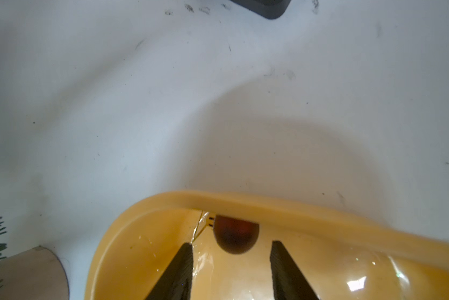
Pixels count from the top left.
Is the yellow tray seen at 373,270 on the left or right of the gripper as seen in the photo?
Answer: right
